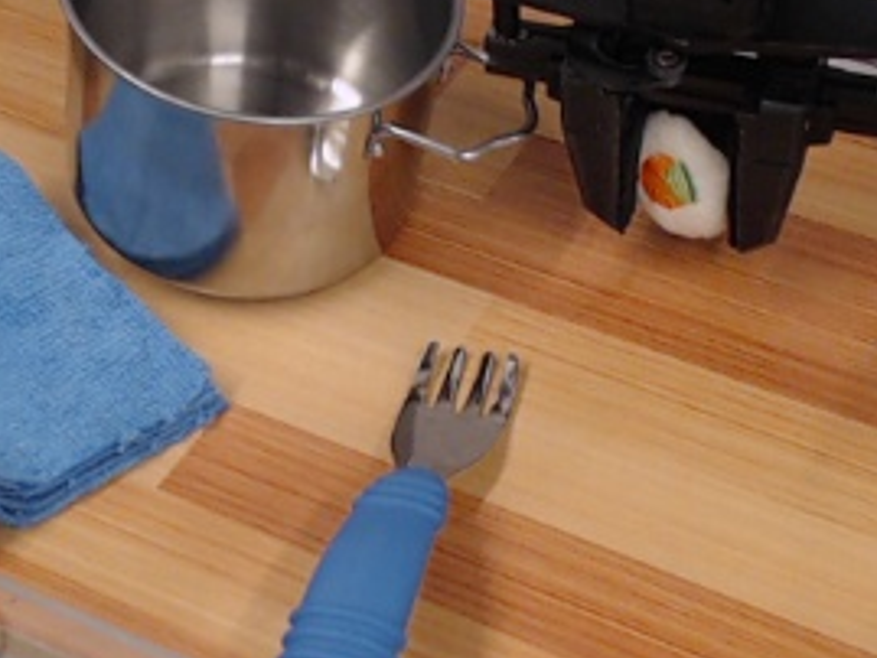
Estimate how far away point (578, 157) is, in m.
0.470
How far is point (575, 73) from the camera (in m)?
0.451
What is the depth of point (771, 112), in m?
0.441
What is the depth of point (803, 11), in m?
0.437
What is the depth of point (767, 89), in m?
0.448
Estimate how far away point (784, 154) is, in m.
0.449
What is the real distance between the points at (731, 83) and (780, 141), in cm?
1.8
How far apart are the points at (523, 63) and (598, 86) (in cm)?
2.4
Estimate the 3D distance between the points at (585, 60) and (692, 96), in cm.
2.7
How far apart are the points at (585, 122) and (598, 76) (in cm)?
1.4
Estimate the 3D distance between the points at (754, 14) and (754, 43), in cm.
0.7
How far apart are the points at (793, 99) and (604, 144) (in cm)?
4.8
